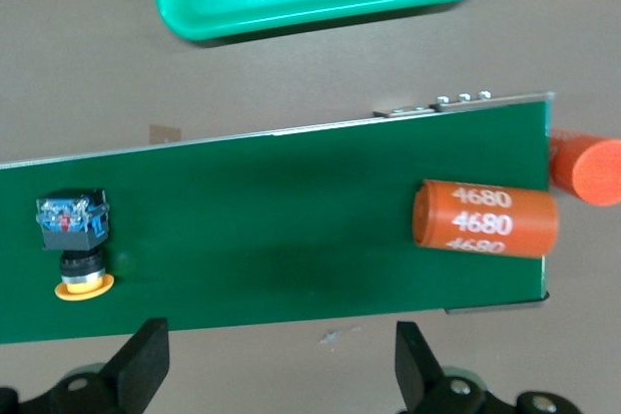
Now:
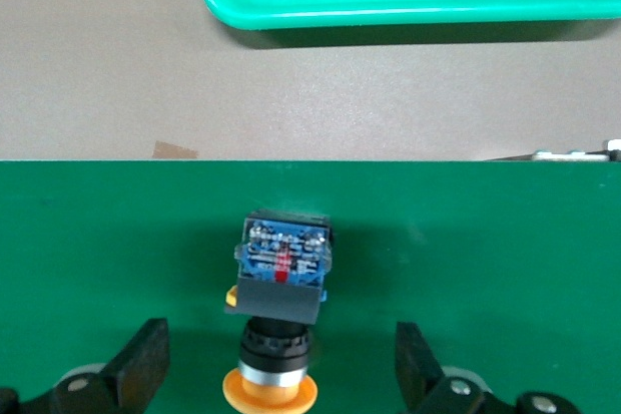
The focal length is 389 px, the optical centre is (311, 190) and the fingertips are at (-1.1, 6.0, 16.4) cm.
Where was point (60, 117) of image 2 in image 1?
[76, 116]
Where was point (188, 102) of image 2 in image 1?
[167, 94]
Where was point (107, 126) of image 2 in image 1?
[111, 118]
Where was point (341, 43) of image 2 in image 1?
[270, 35]
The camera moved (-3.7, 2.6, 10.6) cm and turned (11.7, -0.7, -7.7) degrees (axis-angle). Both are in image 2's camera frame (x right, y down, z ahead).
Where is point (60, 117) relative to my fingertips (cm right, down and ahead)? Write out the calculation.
Match in image 1: (76, 116)
Lens distortion: small
Without the rotation = (76, 116) rotated by (-11.7, 0.7, 7.7) degrees = (95, 167)
Shift in y = 167 - 117 = 50 px
Pixels from centre = 167 - 190 = -23 px
Depth = (focal length · move down - pixels from centre · move ahead) / shift = (389 · 2.6 - (-23) · 10.6) / 50 = (1011.4 - (-243.8)) / 50 = 1255.2 / 50 = 25.1 cm
Right of the camera ≈ -16.4 cm
Down from the camera ≈ -4.7 cm
Offset = (right, down, depth) - fingertips = (-16.4, -4.7, 25.1) - (-1.1, 6.0, 16.4) = (-15.3, -10.7, 8.7) cm
Between the fingers? no
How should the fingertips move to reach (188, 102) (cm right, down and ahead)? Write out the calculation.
Match in image 1: (167, 94)
Lens distortion: small
Without the rotation = (167, 94) rotated by (-11.7, 0.7, 7.7) degrees = (185, 158)
Shift in y = 158 - 102 = 56 px
Pixels from centre = 158 - 190 = -32 px
Depth = (focal length · move down - pixels from centre · move ahead) / shift = (389 · 2.6 - (-32) · 10.6) / 56 = (1011.4 - (-339.2)) / 56 = 1350.6 / 56 = 24.1 cm
Right of the camera = (x - centre x) · depth / focal length = (188 - 311) · 24.1 / 389 = -7.6 cm
Down from the camera = (y - centre y) · depth / focal length = (102 - 190) · 24.1 / 389 = -5.5 cm
Offset = (right, down, depth) - fingertips = (-7.6, -5.5, 24.1) - (-1.1, 6.0, 16.4) = (-6.5, -11.5, 7.7) cm
Between the fingers? no
